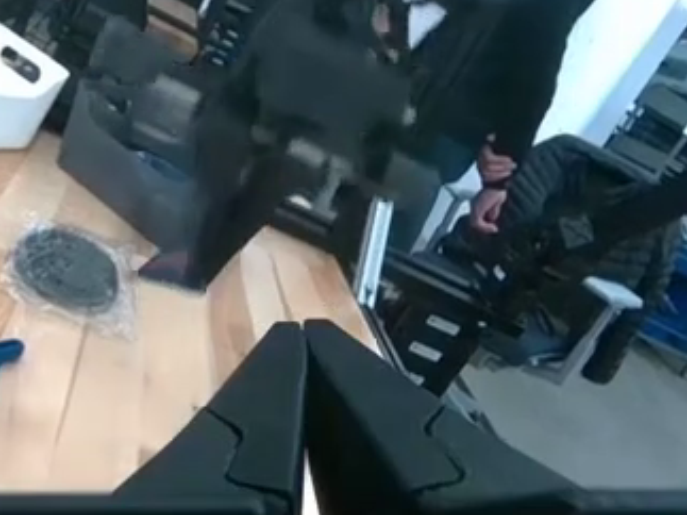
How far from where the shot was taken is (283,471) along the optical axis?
0.062 metres

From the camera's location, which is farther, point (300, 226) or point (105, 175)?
point (300, 226)

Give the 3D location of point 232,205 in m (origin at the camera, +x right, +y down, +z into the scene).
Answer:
(-0.055, -0.026, 0.333)

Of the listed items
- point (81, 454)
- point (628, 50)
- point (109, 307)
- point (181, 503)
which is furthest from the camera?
point (628, 50)

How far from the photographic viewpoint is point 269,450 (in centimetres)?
6.6

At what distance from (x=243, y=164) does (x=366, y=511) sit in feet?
0.876

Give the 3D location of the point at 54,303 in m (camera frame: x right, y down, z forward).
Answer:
(-0.191, 0.031, 0.436)

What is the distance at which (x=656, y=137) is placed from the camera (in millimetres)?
4089

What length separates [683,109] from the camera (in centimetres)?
405.9

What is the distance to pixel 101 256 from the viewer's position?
52.3 centimetres

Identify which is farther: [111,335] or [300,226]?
[300,226]

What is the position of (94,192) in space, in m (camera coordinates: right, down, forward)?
(-0.232, -0.060, 0.616)

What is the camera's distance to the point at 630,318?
219.0cm

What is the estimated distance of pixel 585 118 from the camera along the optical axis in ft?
12.705

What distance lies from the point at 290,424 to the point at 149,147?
0.701 m

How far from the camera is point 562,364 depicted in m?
2.167

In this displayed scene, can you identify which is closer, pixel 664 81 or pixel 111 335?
pixel 111 335

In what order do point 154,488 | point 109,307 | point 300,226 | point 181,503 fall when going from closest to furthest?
point 181,503 → point 154,488 → point 109,307 → point 300,226

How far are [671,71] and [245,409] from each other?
14.548 feet

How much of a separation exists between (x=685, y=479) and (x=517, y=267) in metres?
2.712

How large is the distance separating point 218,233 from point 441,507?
0.292m

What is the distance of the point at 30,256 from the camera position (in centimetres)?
46.8

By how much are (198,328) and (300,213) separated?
0.359 meters
